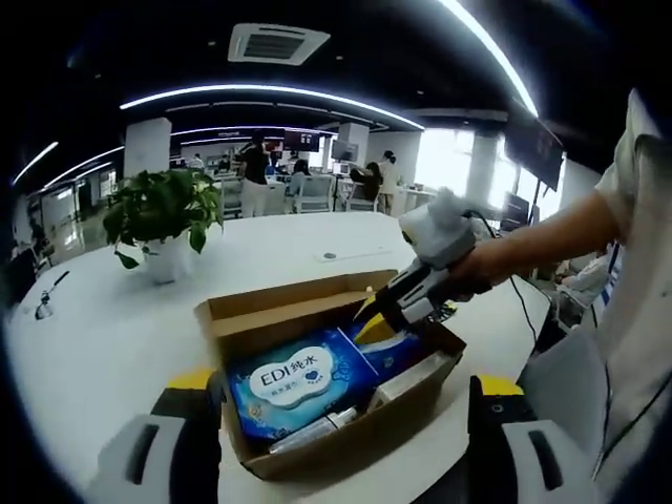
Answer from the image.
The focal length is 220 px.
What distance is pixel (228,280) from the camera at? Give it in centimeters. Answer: 49.8 cm.
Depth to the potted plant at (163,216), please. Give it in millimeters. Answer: 339 mm.
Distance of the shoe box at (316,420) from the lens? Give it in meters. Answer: 0.206 m.
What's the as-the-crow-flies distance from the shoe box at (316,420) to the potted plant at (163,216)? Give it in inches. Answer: 18.7 in.
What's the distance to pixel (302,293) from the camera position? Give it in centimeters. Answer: 44.0 cm.
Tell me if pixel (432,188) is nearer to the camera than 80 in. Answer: No.
